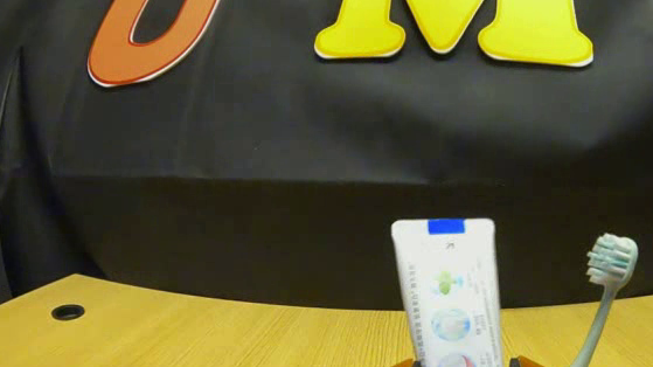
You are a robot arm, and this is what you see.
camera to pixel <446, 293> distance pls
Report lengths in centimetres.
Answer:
11.4 cm
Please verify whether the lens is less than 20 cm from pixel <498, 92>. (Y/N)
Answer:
N
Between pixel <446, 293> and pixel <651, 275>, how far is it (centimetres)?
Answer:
40.6 cm
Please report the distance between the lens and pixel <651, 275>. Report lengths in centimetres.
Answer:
30.8 cm
